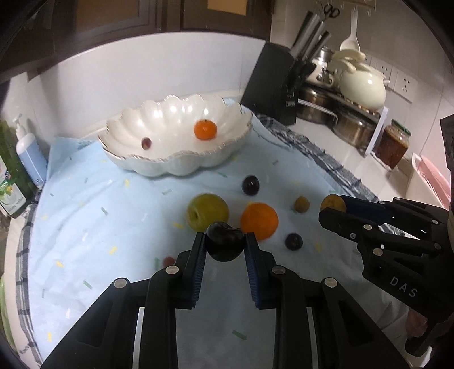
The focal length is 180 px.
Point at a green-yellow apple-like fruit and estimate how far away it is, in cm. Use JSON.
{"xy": [207, 211], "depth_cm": 18.4}
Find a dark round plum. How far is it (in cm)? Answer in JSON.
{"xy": [251, 184], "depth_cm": 24.6}
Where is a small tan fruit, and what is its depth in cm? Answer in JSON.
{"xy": [301, 203], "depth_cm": 23.0}
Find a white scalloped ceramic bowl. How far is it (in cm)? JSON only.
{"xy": [159, 167], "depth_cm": 21.8}
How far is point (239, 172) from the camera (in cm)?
28.3
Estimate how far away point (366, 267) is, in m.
0.07
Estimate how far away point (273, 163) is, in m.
0.30
